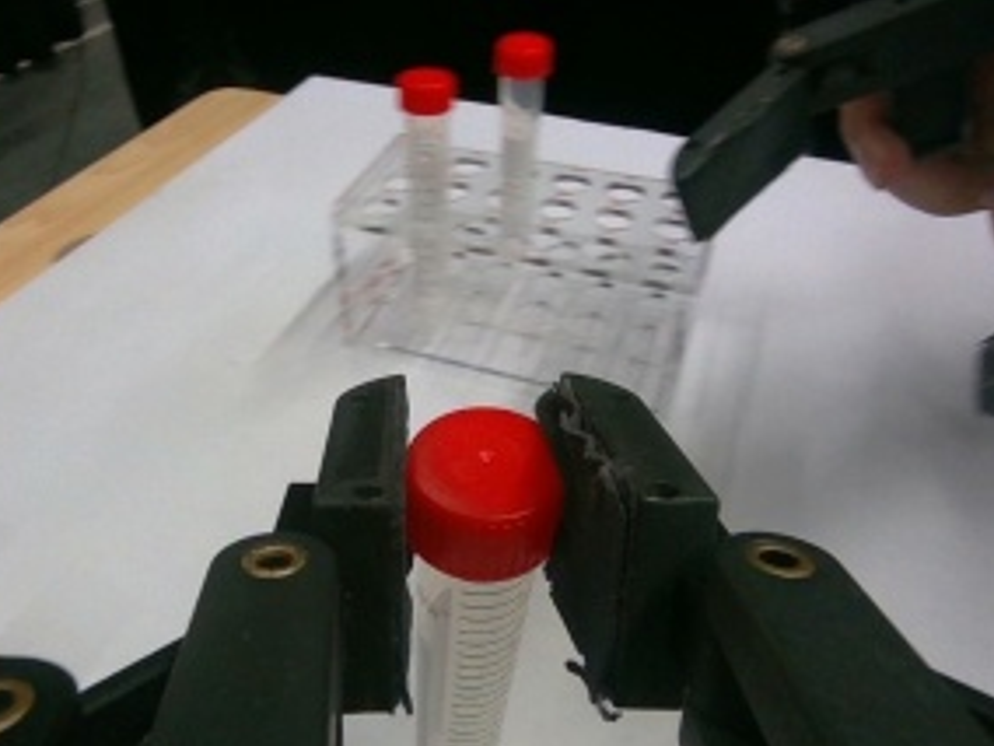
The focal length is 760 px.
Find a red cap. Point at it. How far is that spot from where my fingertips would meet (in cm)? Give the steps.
Where the fingertips would meet: pixel (474, 468), depth ≈ 11.4 cm
Red cap: pixel (484, 495), depth ≈ 8.2 cm
Ahead = object depth - fingertip depth = 8.2 - 11.4 = -3.2 cm
Right of the fingertips ≈ -0.2 cm
Down from the fingertips ≈ 0.1 cm
Total distance = √(ahead² + right² + down²) = √((-3.2)² + (-0.2)² + 0.1²) = 3.2 cm
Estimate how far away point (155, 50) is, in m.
1.382
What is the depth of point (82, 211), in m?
0.508
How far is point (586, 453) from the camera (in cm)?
7.9
